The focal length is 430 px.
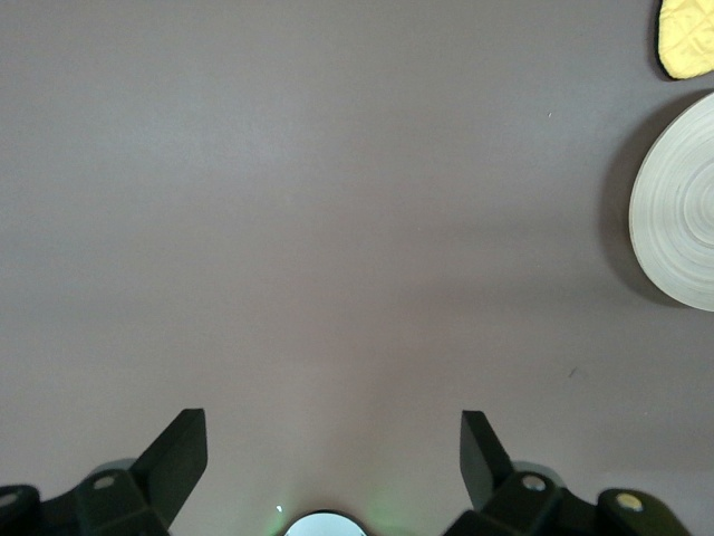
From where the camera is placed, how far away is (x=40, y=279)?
63.0 centimetres

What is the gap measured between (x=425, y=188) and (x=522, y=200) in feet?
0.45

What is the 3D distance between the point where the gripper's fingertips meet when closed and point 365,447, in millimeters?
561

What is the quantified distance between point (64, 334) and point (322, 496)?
47.6 cm

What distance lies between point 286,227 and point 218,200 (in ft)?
0.33

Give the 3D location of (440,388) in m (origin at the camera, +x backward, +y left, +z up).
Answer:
(-0.660, -0.121, -0.176)

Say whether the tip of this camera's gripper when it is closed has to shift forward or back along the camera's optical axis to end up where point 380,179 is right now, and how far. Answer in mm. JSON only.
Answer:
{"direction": "forward", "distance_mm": 428}

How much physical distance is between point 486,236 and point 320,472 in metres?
0.45

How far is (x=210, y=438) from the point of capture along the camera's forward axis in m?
0.68

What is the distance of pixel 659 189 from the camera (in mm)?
569

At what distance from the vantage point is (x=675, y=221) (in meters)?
0.58

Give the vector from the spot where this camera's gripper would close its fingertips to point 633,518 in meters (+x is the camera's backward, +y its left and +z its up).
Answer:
(0.074, -0.068, 0.011)

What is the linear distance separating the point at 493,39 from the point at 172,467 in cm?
60.3

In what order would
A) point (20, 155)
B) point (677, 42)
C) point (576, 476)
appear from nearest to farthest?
point (677, 42), point (20, 155), point (576, 476)

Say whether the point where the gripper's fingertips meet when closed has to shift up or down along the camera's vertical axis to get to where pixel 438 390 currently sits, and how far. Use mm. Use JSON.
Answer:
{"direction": "down", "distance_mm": 117}

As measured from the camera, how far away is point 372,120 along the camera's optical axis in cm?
57.5

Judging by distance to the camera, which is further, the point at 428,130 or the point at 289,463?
the point at 289,463

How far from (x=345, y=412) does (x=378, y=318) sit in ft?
0.53

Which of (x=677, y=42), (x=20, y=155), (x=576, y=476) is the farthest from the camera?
(x=576, y=476)

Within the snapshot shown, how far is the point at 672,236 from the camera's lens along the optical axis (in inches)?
23.08

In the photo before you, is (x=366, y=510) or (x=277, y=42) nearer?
(x=277, y=42)

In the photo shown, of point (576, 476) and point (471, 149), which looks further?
point (576, 476)

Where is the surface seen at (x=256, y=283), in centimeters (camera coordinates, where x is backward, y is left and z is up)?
(-62.6, 15.1, -1.5)

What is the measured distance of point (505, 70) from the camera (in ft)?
1.84

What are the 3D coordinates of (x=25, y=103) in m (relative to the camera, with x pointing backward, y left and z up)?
(-0.577, 0.451, 0.228)

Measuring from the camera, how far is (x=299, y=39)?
0.56m

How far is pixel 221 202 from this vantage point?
0.60 metres
